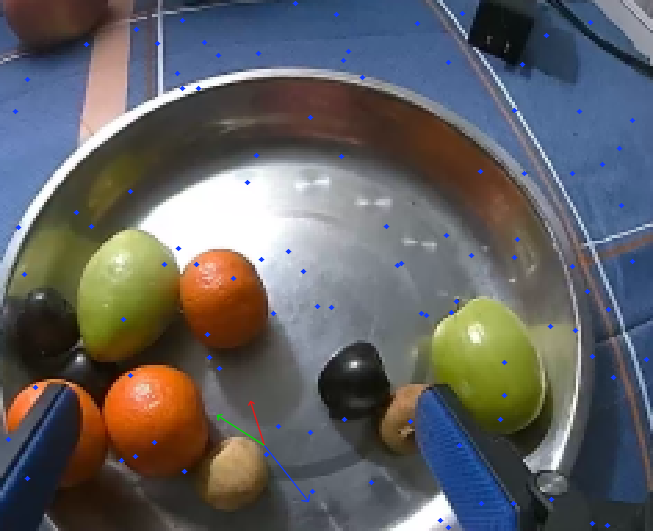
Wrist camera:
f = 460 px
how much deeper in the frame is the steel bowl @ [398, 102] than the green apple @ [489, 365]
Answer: About 0.05 m.
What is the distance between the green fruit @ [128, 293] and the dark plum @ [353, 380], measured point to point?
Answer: About 0.08 m.
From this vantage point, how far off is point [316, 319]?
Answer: About 0.19 m.
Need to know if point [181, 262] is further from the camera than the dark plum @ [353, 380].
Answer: Yes.
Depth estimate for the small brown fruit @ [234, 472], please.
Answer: About 0.14 m.
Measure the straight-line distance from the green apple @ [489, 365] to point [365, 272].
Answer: About 0.07 m.
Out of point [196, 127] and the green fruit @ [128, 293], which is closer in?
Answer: The green fruit @ [128, 293].
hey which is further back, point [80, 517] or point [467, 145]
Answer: Point [467, 145].
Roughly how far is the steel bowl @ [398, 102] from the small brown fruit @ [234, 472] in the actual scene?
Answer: About 0.17 m.
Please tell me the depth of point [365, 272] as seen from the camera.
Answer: About 0.20 m.
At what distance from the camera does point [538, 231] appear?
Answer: About 0.18 m.
